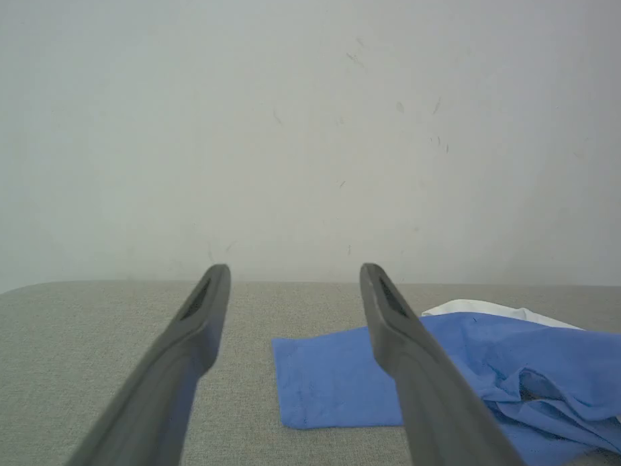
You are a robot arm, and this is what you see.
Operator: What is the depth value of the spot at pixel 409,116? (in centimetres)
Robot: 56 centimetres
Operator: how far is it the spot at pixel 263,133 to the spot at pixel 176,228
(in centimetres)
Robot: 23 centimetres
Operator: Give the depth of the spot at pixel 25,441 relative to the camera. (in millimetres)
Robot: 233 millimetres
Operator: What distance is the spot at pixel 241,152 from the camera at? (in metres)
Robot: 0.56 metres
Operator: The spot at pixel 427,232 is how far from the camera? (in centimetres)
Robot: 65 centimetres
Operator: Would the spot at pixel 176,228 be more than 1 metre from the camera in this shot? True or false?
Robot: false
